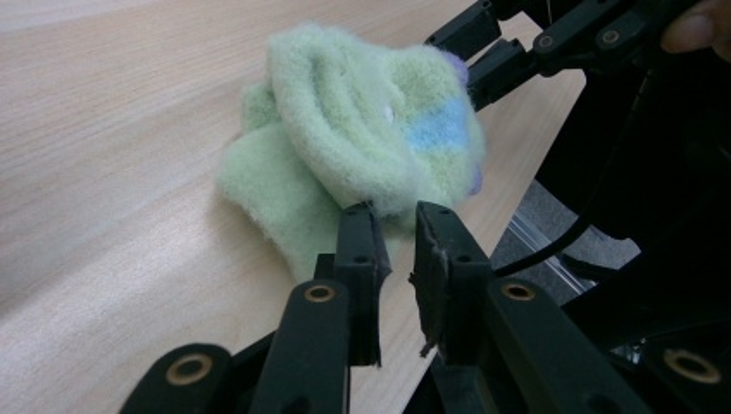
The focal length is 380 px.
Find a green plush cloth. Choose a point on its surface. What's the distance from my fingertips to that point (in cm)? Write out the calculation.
Where the fingertips would meet: at (397, 232), depth ≈ 11.4 cm
Green plush cloth: at (364, 131), depth ≈ 10.6 cm
Forward = object depth − fingertip depth = 10.6 − 11.4 = -0.8 cm
Right of the fingertips ≈ -1.0 cm
Down from the fingertips ≈ -2.9 cm
Straight-line distance = √(forward² + right² + down²) = √((-0.8)² + (-1.0)² + (-2.9)²) = 3.2 cm
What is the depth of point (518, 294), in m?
0.069
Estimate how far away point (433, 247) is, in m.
0.083
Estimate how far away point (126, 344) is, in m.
0.103
